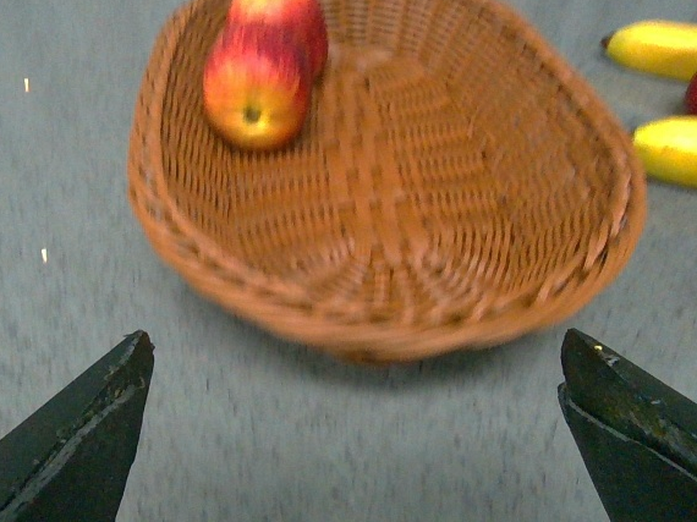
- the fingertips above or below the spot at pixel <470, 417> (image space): above
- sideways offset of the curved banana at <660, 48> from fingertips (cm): 27.5 to the right
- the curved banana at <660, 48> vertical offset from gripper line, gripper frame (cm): 0.6 up
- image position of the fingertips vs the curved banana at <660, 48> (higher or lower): lower
